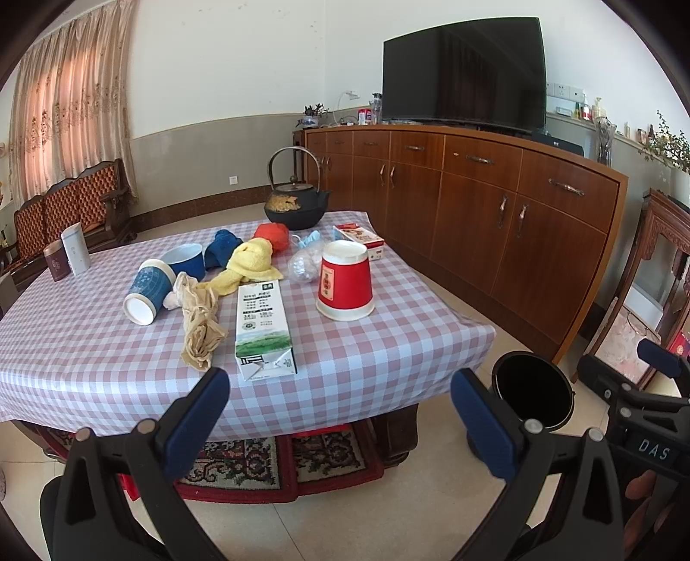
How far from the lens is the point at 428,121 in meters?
1.257

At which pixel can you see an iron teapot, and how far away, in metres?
[296,203], 0.536 metres

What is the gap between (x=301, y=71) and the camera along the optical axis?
2.063m

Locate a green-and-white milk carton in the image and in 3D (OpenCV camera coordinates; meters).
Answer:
(263, 328), at (-0.071, 0.033, 0.248)

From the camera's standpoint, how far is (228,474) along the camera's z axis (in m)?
0.423

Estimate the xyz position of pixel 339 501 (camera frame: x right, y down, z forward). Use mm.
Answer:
(5, 478, 472)

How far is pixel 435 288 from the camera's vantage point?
122.3 cm

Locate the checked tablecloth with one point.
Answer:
(86, 354)

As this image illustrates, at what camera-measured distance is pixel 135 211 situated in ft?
6.624

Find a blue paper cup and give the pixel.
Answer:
[149,289]

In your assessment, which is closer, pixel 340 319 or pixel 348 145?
pixel 340 319

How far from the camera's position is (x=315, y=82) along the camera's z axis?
2193 millimetres

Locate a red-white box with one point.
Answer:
[360, 240]

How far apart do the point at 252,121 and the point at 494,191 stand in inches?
94.64

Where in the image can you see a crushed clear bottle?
(304, 263)

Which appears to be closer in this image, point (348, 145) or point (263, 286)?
point (263, 286)

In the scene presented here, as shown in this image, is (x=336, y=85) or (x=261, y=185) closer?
(x=336, y=85)

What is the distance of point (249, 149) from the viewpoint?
2314mm

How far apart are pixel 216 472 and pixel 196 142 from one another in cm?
269.8

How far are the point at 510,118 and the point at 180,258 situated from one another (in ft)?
4.519

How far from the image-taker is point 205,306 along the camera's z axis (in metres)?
0.294

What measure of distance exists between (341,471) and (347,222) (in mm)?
570

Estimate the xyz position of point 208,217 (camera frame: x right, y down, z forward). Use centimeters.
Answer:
(-127.3, -75.5, 231.1)
